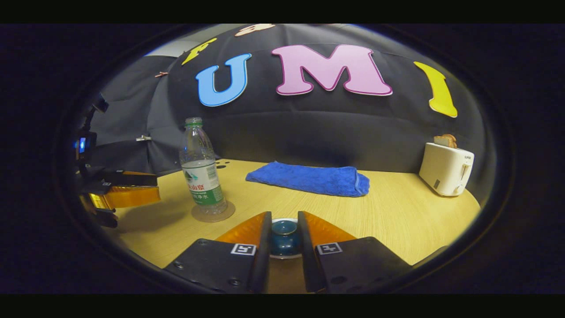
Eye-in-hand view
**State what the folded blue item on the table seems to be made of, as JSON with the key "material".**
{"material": "fabric"}

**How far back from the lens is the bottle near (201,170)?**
17.6 cm

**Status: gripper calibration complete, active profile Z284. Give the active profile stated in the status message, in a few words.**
Profile Z284

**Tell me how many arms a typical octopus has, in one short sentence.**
A typical octopus has eight arms.

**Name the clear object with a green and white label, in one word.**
Bottle

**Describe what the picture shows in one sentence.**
A fisheye view shows a gripper over a wooden-looking table with several household items on it, in front of a dark backdrop with colourful letters.

